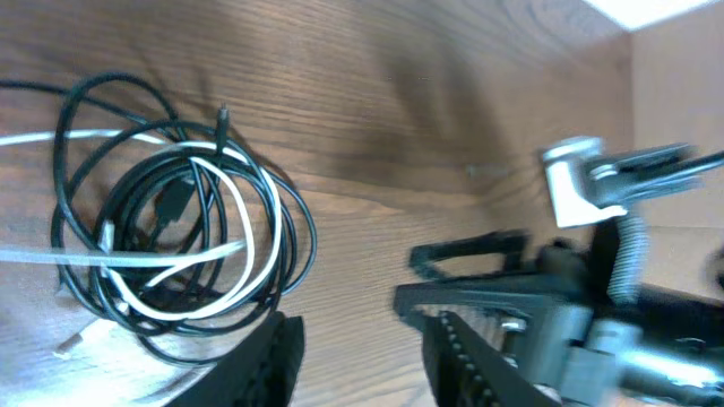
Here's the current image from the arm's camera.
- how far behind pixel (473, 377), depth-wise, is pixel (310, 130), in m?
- 0.24 m
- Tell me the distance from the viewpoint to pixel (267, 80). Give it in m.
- 0.29 m
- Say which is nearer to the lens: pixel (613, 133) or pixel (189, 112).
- Pixel (189, 112)
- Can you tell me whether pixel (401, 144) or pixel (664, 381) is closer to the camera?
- Pixel (664, 381)
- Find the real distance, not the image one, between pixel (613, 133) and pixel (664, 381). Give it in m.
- 0.65 m
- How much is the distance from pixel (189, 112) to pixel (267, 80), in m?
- 0.07 m
